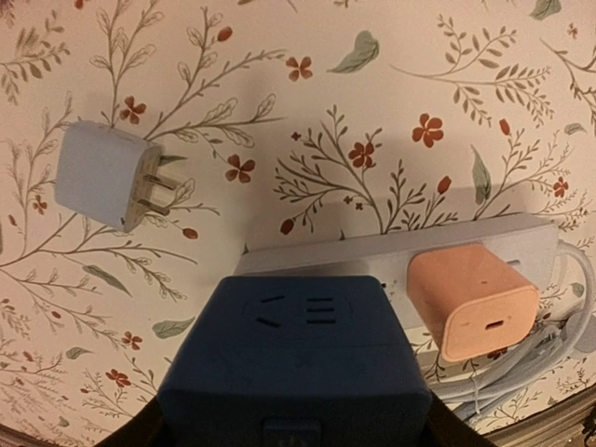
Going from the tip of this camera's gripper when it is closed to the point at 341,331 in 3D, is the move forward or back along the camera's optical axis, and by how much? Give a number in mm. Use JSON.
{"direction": "back", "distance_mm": 17}

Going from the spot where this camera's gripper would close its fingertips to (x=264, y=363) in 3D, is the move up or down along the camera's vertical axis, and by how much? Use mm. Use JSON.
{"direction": "up", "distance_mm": 21}

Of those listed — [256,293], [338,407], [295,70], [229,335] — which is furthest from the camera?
[295,70]

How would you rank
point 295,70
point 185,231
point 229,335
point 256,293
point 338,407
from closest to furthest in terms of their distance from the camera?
point 338,407 → point 229,335 → point 256,293 → point 295,70 → point 185,231

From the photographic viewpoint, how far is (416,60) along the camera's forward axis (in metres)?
0.132

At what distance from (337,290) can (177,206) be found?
0.094m

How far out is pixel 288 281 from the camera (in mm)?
106

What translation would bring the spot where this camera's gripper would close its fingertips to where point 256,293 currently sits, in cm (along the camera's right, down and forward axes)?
(-1.2, -2.9, 0.4)

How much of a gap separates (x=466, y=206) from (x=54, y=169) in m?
0.229

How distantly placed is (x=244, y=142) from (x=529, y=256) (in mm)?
155

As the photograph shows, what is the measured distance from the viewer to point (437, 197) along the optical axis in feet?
0.499

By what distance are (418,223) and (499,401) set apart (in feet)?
0.472

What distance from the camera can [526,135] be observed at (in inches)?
5.58

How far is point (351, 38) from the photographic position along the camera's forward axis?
129 mm

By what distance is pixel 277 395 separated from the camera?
0.055 metres

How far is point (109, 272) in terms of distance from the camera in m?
0.162

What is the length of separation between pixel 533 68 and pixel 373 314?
0.164m

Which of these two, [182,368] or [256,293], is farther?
[256,293]

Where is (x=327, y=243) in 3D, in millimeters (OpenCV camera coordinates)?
(16, 12, 157)

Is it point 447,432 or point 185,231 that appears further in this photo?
point 185,231

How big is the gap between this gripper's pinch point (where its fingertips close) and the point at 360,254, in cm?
6.3

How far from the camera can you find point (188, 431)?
0.189 feet

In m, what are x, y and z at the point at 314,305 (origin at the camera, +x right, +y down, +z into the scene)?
(0.006, 0.025, 0.089)

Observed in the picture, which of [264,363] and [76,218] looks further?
[76,218]

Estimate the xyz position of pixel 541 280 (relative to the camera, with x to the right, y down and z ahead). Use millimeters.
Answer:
(137, 35, 138)

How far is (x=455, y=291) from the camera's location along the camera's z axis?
0.327 feet

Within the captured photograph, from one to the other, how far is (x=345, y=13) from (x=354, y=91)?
3.9 centimetres
